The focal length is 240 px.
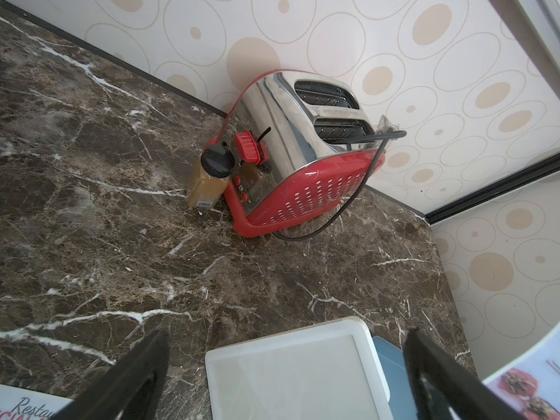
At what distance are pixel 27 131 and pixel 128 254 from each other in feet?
0.641

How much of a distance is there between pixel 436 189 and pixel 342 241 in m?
0.441

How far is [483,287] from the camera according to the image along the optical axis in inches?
26.56

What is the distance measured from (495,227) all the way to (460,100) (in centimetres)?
41.8

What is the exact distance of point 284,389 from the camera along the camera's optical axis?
0.720ft

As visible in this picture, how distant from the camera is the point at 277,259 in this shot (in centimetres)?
42.1

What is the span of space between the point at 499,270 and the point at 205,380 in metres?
0.804

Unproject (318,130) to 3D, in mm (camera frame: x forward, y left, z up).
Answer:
(319, -52, 102)

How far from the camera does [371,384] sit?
17.3cm

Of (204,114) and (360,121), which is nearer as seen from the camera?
(360,121)

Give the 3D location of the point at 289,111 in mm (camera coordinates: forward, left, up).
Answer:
(302, -13, 118)

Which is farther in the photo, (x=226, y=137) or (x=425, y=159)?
(x=425, y=159)

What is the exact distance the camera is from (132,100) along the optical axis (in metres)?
0.401

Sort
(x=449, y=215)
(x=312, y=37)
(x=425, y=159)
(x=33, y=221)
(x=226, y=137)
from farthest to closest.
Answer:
(x=449, y=215) > (x=425, y=159) > (x=312, y=37) > (x=226, y=137) > (x=33, y=221)

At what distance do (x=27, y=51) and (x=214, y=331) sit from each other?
0.462m

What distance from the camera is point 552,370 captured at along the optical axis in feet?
0.455

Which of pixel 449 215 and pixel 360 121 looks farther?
pixel 449 215

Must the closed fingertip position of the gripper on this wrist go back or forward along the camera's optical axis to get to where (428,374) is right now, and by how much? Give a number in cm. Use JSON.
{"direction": "back", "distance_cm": 1.7}

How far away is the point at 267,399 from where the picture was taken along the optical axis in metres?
0.231

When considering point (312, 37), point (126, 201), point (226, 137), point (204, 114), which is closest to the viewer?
point (126, 201)

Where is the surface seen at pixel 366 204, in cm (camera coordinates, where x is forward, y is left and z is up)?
(64.5, -24.0, 1.4)

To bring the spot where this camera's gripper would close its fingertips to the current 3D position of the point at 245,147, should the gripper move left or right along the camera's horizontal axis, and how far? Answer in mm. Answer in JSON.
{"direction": "left", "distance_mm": 47}

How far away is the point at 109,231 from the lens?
12.13 inches

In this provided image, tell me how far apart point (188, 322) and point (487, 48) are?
2.142 ft

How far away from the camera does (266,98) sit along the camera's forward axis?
1.022 feet

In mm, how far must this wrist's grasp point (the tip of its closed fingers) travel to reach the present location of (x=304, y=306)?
336

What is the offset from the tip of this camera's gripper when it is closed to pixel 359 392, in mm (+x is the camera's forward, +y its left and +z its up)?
(83, -58, -80)
